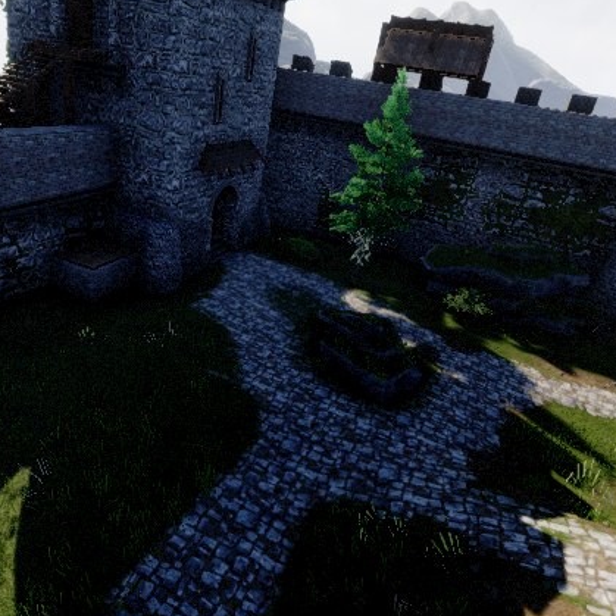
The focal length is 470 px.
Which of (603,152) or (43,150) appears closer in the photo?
(43,150)

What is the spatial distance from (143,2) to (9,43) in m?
8.17

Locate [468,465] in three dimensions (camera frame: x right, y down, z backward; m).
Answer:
(4.38, 4.32, -13.84)

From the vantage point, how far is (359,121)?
2957cm

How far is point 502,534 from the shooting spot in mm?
10967

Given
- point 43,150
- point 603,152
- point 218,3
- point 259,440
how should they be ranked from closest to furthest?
point 259,440
point 43,150
point 218,3
point 603,152

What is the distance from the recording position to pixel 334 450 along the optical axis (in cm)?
1403

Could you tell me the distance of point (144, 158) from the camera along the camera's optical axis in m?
20.2

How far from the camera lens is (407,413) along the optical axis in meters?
16.0

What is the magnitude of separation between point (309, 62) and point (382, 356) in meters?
25.3

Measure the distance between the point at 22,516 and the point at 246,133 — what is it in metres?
20.7

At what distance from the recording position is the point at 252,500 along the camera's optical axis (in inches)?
478

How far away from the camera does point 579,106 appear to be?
29.2m

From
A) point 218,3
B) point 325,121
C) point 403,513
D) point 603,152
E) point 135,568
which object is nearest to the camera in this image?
point 135,568

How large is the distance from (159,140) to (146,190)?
2.45 meters

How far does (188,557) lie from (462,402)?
1104 cm

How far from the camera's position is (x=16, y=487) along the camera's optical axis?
1134 cm

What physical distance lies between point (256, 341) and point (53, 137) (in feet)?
36.9

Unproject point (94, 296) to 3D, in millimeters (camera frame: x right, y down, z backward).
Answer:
(-9202, -513, -19532)

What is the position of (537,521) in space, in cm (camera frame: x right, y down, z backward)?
(507, 473, -1138)

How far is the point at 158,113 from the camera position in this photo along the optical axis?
1916 centimetres

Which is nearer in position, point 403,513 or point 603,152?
point 403,513

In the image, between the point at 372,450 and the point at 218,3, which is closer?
the point at 372,450
